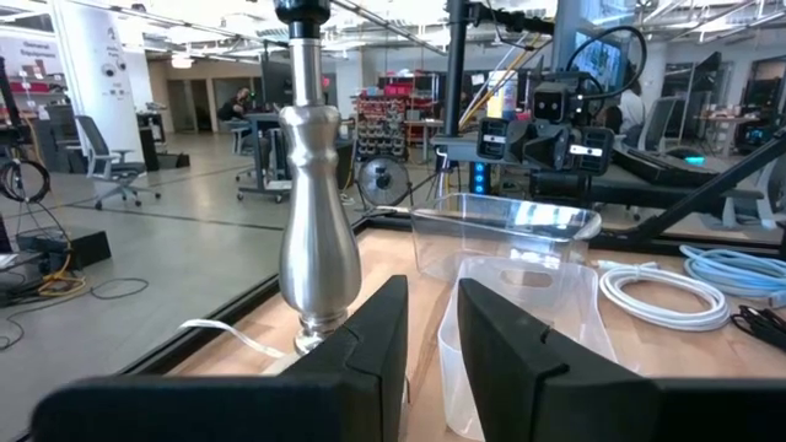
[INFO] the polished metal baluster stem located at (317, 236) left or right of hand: left
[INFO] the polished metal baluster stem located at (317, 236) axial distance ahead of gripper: 0.151 metres
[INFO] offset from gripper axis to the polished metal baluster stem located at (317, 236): 0.064 metres to the left and 0.042 metres down
